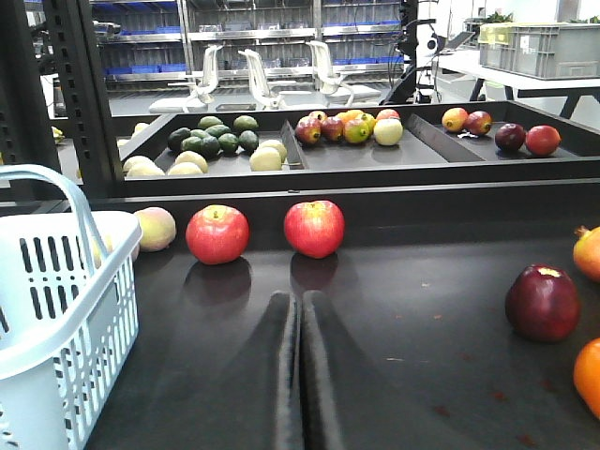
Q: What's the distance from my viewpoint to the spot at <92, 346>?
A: approx. 42.3 centimetres
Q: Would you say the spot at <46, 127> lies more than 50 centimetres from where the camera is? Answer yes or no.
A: yes
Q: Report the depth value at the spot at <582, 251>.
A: approx. 64.0 centimetres
